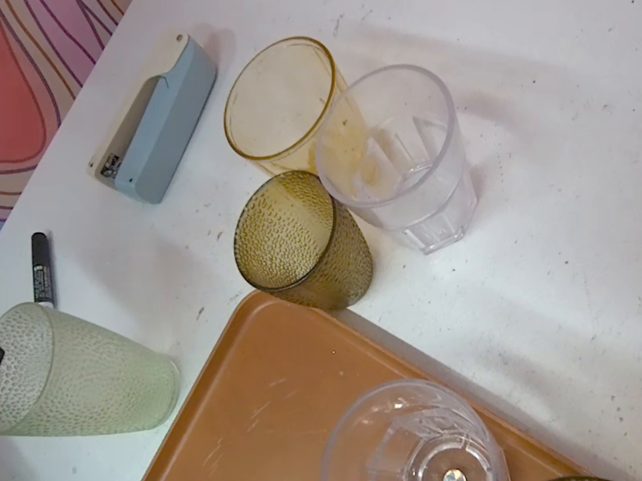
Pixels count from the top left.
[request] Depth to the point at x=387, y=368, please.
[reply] 334 mm
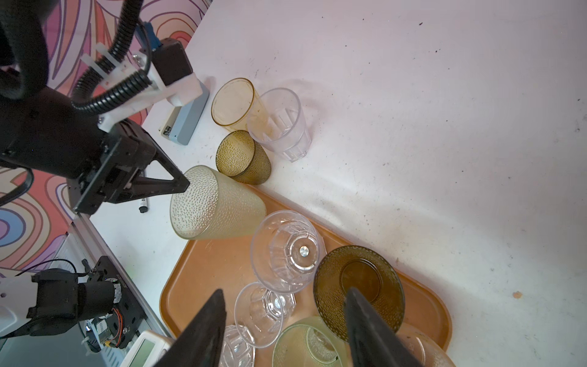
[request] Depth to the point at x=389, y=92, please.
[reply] 323 mm
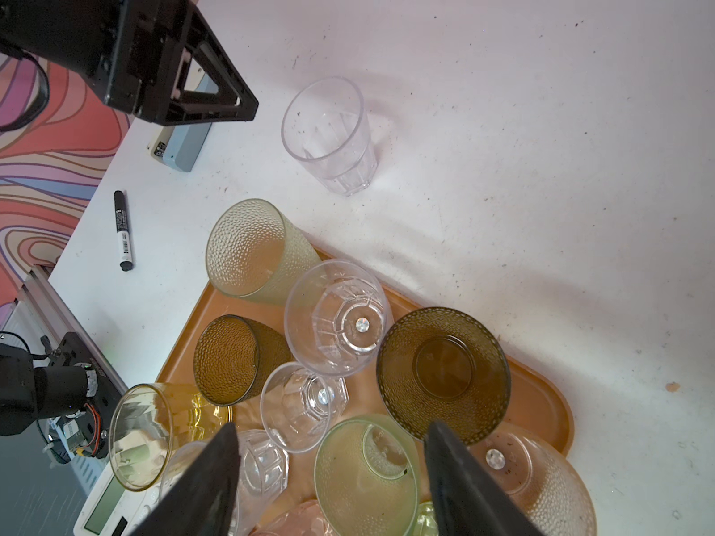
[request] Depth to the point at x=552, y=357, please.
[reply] 260 mm
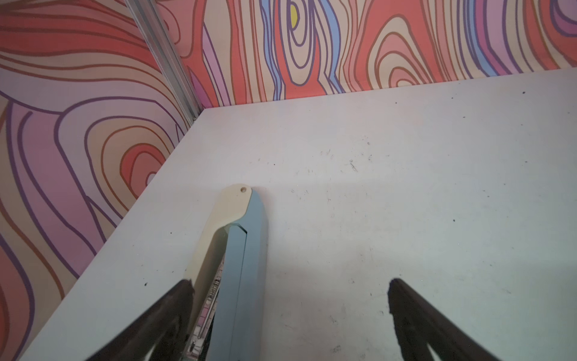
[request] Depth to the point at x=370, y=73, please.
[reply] 415 mm
